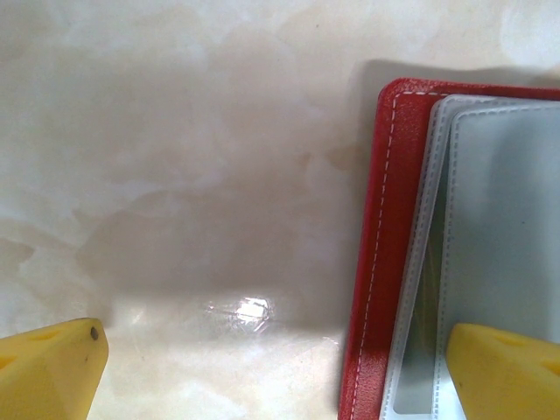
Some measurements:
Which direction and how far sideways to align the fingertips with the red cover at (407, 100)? For the red cover: 3.0 cm right.
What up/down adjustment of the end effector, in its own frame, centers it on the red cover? I'd say 6.0 cm up.
